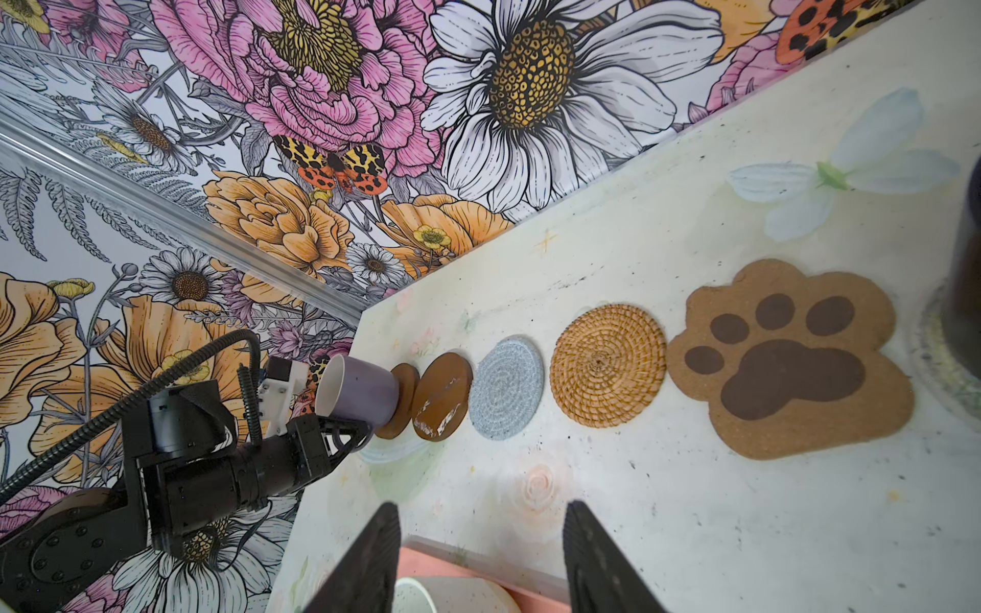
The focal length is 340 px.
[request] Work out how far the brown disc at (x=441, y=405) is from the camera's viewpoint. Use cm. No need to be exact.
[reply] That's 43 centimeters.
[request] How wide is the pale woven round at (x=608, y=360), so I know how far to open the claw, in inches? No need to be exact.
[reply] Maybe 4 inches.
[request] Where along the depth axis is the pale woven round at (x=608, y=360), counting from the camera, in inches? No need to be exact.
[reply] That's 12 inches.
